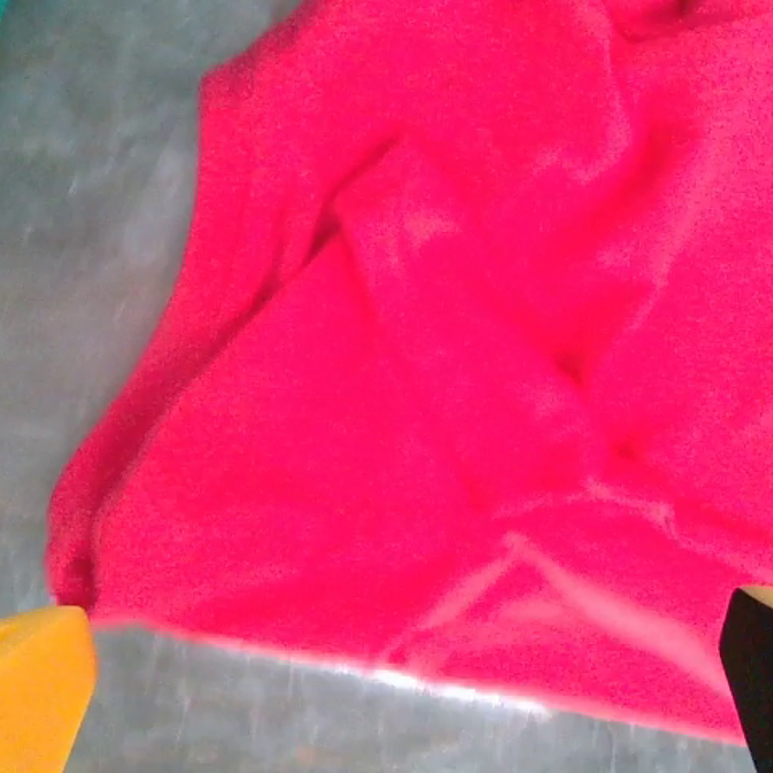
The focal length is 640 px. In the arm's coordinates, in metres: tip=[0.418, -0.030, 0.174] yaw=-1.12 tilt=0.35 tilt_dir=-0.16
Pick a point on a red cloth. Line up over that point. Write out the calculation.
Red cloth: pixel (530, 358)
Where the gripper would land: (326, 418)
Gap right in the image ≈ 0.078 m
Gap up in the image ≈ 0.020 m
Image right, in the arm's axes = (cos(yaw), sin(yaw)) = (cos(-1.12), sin(-1.12)) = (0.436, -0.900)
Image up, in the arm's axes = (-sin(yaw), cos(yaw)) = (0.900, 0.436)
Move = gap right · image right + gap up · image up = 0.078 · (0.436, -0.900) + 0.020 · (0.900, 0.436) = (0.052, -0.061) m
Target = tip + move = (0.418, -0.030) + (0.052, -0.061) = (0.470, -0.091) m
Length of the move = √(0.052² + (-0.061)²) = 0.080 m
Lined up before moving (within 0.02 m)? 0.080 ≥ 0.02, so no
